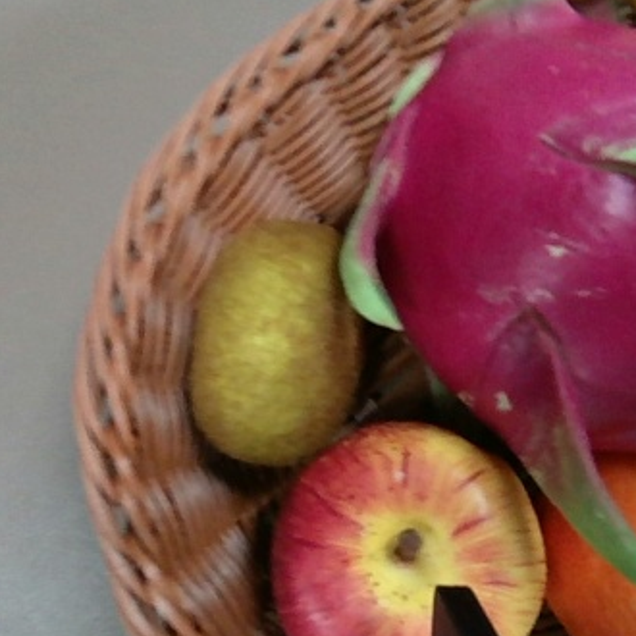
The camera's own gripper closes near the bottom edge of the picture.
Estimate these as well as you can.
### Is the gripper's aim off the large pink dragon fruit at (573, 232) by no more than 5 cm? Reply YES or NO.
NO

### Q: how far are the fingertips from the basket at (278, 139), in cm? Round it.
14 cm

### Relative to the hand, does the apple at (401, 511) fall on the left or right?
Right

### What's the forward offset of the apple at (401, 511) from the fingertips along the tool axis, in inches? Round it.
1 in

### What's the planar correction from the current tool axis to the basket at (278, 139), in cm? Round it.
Right by 2 cm, then up by 12 cm

